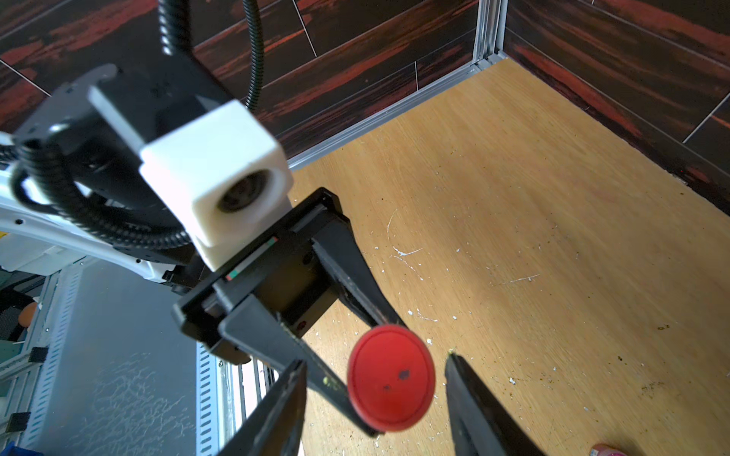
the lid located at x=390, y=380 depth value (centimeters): 9.4
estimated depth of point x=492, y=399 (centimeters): 7.1
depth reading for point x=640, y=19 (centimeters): 36.5
